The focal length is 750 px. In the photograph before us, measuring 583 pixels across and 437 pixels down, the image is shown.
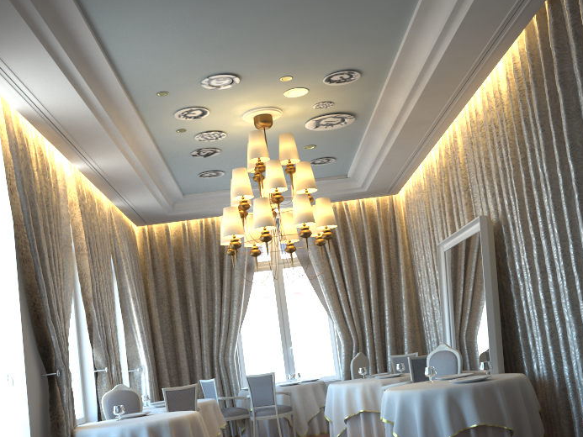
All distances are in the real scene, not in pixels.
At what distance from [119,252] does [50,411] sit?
15.6 feet

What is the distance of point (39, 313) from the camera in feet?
24.8

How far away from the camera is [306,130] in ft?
33.8

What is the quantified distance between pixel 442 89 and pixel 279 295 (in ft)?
21.9

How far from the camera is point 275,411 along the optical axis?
11.1m

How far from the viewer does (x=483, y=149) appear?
911 centimetres

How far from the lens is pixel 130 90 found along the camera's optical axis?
801cm

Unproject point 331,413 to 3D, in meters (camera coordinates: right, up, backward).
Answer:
(0.58, -2.82, -10.67)

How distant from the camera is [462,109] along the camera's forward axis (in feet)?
30.9

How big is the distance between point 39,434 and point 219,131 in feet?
14.5

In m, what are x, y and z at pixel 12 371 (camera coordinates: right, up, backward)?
(-2.76, -1.51, -7.22)

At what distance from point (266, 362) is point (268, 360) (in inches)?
3.3

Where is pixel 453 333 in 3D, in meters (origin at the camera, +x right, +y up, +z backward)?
(2.23, -1.59, -10.31)

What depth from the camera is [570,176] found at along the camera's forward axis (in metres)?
6.83

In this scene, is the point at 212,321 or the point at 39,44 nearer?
the point at 39,44

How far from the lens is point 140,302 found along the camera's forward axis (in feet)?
41.9

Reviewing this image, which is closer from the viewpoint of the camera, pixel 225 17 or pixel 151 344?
pixel 225 17

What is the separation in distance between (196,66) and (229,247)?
2.43 meters

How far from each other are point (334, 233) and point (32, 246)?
24.7 feet

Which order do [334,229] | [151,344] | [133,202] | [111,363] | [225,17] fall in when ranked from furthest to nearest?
1. [334,229]
2. [151,344]
3. [133,202]
4. [111,363]
5. [225,17]

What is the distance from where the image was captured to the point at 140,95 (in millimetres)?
8180

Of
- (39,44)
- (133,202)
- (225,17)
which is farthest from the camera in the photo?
(133,202)

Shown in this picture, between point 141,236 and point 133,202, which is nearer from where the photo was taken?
point 133,202
